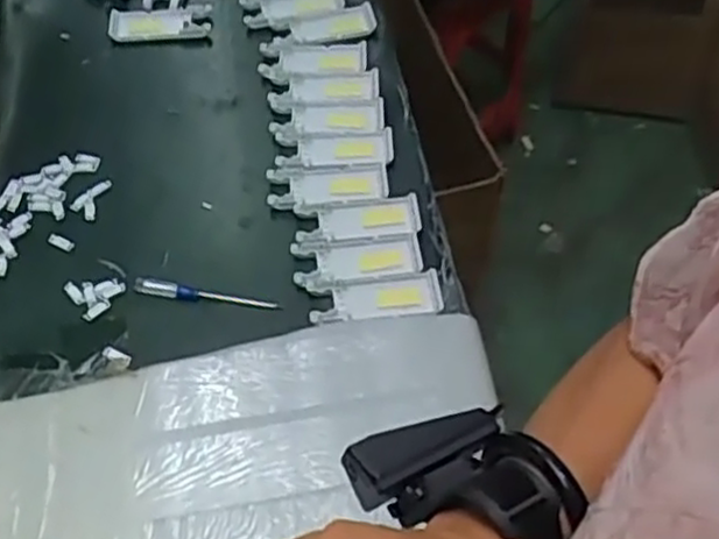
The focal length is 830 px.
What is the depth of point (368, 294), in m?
0.670
